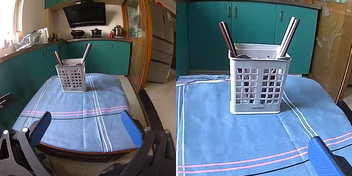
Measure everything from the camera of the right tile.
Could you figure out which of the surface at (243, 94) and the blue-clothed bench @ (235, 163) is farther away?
the surface at (243, 94)
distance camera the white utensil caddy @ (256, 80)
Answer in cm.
41.5 cm
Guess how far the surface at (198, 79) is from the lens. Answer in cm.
58.9 cm
